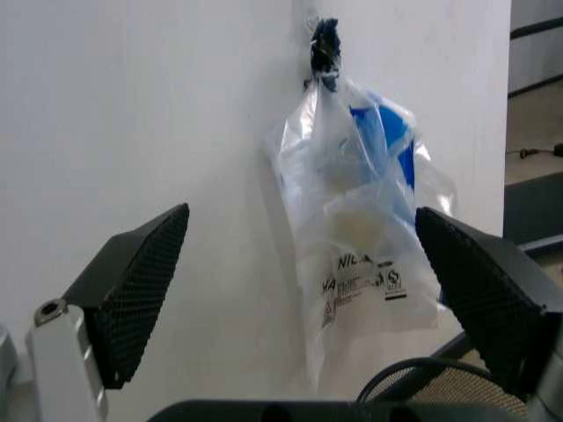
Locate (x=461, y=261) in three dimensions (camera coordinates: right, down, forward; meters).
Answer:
(0.060, 0.012, 0.093)

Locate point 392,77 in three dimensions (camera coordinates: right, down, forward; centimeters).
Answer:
(21.4, -19.1, 53.5)

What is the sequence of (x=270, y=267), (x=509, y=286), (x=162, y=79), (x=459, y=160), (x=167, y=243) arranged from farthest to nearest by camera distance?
(x=459, y=160) → (x=270, y=267) → (x=162, y=79) → (x=167, y=243) → (x=509, y=286)

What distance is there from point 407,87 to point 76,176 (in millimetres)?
563

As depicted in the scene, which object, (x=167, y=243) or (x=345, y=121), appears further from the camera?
(x=345, y=121)

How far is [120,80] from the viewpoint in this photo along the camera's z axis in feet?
1.186

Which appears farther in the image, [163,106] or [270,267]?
[270,267]

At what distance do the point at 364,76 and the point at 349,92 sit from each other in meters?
0.064

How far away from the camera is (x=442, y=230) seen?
4.07 inches

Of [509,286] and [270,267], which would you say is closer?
[509,286]

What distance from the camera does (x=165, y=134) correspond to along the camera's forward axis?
1.289 feet

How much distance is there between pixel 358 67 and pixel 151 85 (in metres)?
0.339

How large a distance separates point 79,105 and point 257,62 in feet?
0.782

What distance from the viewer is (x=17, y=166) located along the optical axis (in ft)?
1.095

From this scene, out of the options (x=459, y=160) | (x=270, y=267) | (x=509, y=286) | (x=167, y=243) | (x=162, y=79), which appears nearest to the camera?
(x=509, y=286)

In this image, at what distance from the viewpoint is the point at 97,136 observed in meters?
0.361

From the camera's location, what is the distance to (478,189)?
0.694m

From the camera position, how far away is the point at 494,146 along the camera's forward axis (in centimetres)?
69.7

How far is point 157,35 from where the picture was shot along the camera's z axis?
370mm

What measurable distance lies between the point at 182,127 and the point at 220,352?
280 mm

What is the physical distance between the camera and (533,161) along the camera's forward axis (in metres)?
1.791

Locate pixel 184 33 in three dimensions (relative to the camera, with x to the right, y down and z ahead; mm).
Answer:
(-128, -181, 382)

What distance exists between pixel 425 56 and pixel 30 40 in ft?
2.055
